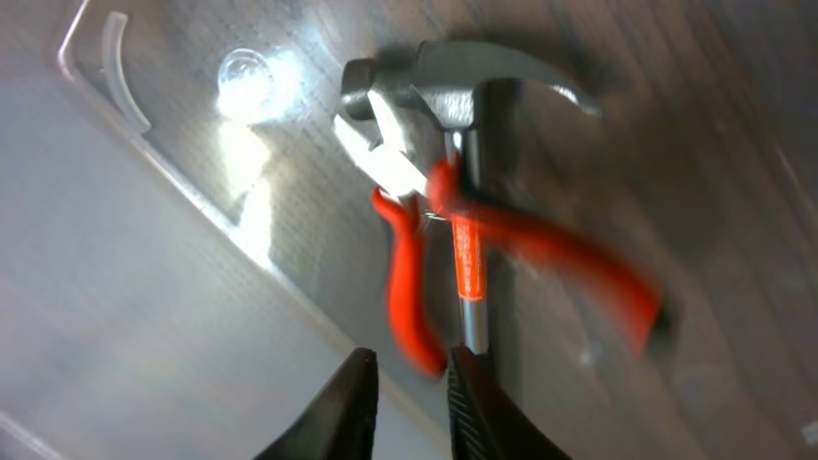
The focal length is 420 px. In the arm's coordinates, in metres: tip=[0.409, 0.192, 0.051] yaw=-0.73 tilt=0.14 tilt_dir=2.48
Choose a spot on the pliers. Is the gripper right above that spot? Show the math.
Pliers: pixel (532, 238)
Spot straight below the gripper: (429, 256)
Offset right in the picture ≈ 0.035 m
Offset up in the picture ≈ 0.011 m
Picture right, in the arm's axes = (cos(yaw), sin(yaw)) = (cos(-0.73), sin(-0.73)) = (0.745, -0.667)
Picture up, in the arm's axes = (-sin(yaw), cos(yaw)) = (0.667, 0.745)
Move = offset right × picture right + offset up × picture up = 0.035 × (0.745, -0.667) + 0.011 × (0.667, 0.745) = (0.033, -0.015) m
Target = tip + move = (0.409, 0.192) + (0.033, -0.015) = (0.442, 0.177) m
Length of the move = √(0.033² + (-0.015)²) = 0.036 m
Lined up (within 0.02 m)? 0.036 ≥ 0.02, so no
